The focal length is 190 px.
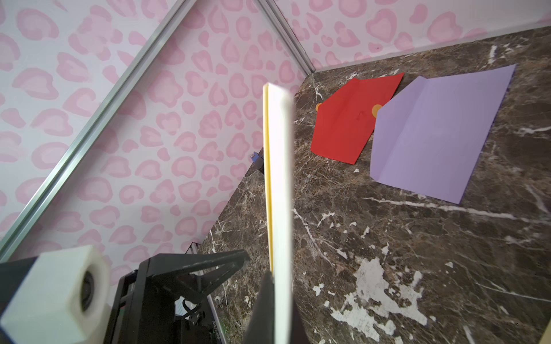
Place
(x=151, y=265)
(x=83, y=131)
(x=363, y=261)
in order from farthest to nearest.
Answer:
(x=83, y=131)
(x=363, y=261)
(x=151, y=265)

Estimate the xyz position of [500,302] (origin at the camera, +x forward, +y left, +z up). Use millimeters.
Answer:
(199, -235, -126)

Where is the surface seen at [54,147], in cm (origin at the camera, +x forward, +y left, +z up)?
(45.0, 51.3, 5.4)

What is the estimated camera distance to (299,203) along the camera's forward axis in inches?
17.46

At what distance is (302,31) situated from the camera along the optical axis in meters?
0.607

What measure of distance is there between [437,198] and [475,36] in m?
0.312

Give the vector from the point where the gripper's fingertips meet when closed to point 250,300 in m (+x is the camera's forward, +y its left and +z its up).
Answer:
(0.313, 0.049, -0.202)

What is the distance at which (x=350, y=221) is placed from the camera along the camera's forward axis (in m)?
0.344

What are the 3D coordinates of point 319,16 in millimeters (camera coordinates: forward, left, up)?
(532, -128, 403)

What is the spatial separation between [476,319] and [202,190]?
2.139ft

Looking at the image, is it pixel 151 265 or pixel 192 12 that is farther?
pixel 192 12

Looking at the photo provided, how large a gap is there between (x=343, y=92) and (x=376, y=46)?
149 mm

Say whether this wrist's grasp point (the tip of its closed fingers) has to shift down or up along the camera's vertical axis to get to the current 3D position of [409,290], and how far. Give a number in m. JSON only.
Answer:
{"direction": "down", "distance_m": 0.092}

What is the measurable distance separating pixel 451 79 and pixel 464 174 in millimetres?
180

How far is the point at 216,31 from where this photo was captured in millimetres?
557

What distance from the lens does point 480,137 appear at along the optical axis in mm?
274

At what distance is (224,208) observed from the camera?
65.3 cm

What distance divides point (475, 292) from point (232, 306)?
0.417 m

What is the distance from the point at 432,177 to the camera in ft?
0.953

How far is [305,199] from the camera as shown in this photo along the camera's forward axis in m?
0.437

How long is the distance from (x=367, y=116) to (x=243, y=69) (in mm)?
414

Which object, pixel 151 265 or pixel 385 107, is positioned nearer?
pixel 151 265

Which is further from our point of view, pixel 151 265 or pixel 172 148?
pixel 172 148

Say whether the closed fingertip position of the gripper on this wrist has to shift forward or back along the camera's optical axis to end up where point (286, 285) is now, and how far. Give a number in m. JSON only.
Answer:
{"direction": "back", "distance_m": 0.029}

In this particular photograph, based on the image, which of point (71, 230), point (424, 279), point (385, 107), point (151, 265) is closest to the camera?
point (151, 265)

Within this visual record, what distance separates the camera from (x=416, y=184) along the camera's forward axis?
30.1 cm

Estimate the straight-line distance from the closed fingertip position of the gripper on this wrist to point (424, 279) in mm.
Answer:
255
